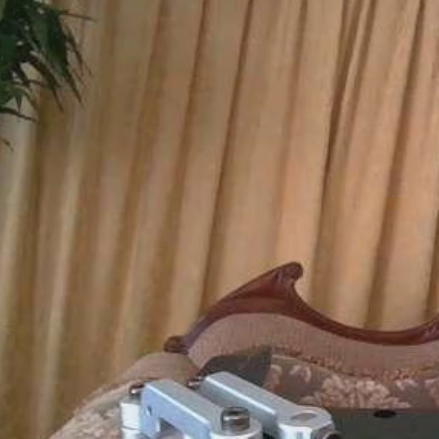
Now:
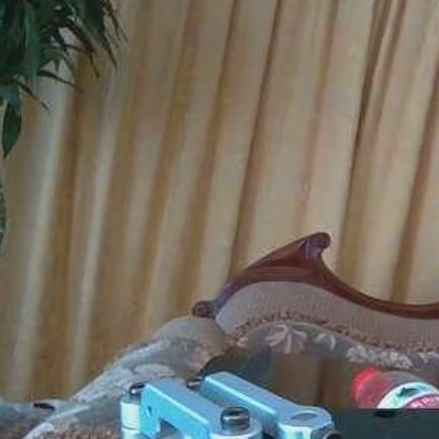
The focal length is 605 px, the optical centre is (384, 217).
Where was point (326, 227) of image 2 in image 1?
[298, 255]
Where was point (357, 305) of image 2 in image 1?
[331, 334]
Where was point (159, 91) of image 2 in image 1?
[126, 122]
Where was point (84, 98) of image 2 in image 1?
[48, 133]
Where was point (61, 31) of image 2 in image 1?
[23, 66]
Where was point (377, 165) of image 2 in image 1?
[347, 191]
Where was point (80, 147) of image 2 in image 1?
[44, 182]
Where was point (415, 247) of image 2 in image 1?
[388, 271]
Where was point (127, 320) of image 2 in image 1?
[97, 357]
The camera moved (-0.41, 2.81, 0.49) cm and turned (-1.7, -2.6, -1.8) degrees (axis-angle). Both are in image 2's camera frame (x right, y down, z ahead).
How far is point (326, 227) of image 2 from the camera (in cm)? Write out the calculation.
Same point in image 1: (298, 255)
Lens distortion: small
With the camera's turn undone = (298, 255) rotated by (1.7, 2.6, 1.8) degrees = (325, 235)
Shift in y = 235 - 227 = 8 px, too small to triangulate
Estimated depth: about 234.6 cm
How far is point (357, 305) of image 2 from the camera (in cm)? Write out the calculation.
Same point in image 1: (331, 334)
Lens distortion: small
With the camera's turn undone = (331, 334) rotated by (1.7, 2.6, 1.8) degrees = (355, 314)
Shift in y = 314 - 305 = 9 px, too small to triangulate
Estimated depth: about 185.3 cm
